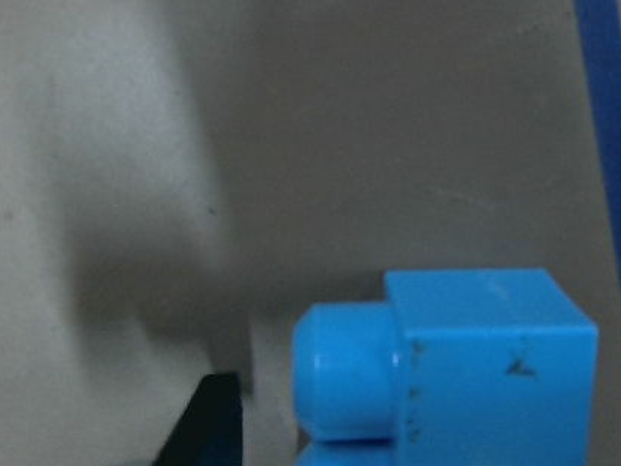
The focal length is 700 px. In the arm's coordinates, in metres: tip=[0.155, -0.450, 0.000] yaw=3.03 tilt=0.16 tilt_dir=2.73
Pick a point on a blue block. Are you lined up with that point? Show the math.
Blue block: pixel (450, 387)
Where the gripper would land: (456, 385)
Error right in the picture ≈ -0.007 m
Error up in the picture ≈ 0.014 m
Picture right, in the arm's axes = (cos(yaw), sin(yaw)) = (cos(3.03), sin(3.03)) = (-0.994, 0.111)
Picture up, in the arm's axes = (-sin(yaw), cos(yaw)) = (-0.111, -0.994)
Move = error right × picture right + error up × picture up = -0.007 × (-0.994, 0.111) + 0.014 × (-0.111, -0.994) = (0.005, -0.015) m
Goal = tip + move = (0.155, -0.450) + (0.005, -0.015) = (0.160, -0.465) m
Length of the move = √(0.005² + (-0.015)²) = 0.016 m
Lined up (within 0.02 m)? 0.016 < 0.02, so yes
